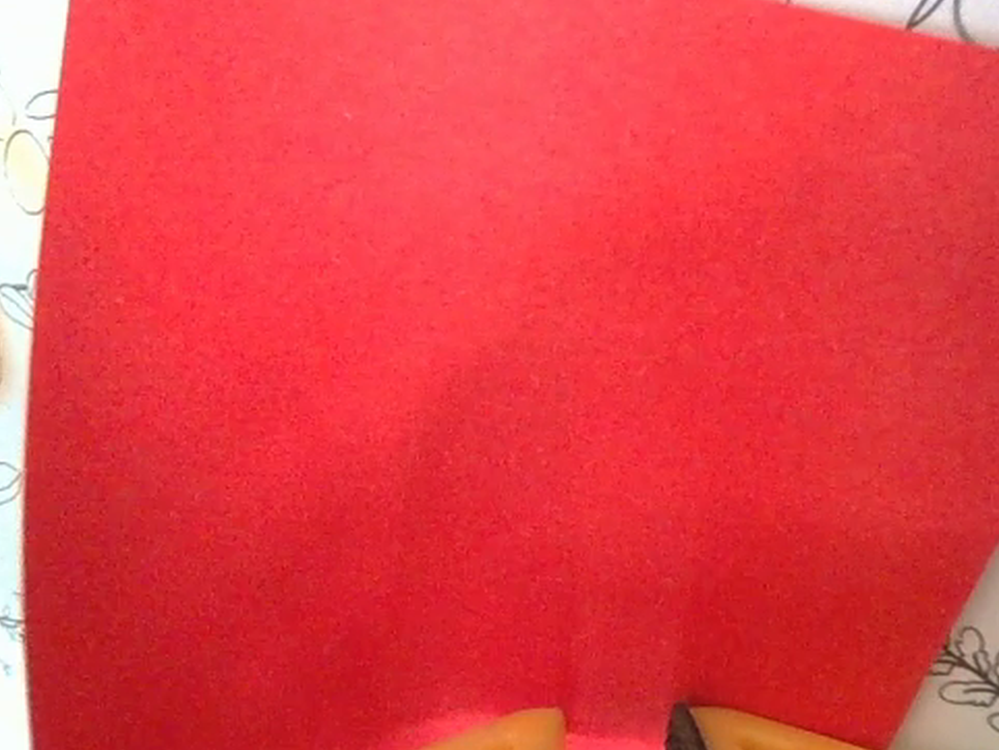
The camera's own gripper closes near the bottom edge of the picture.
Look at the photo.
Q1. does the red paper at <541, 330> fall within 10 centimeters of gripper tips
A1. Yes.

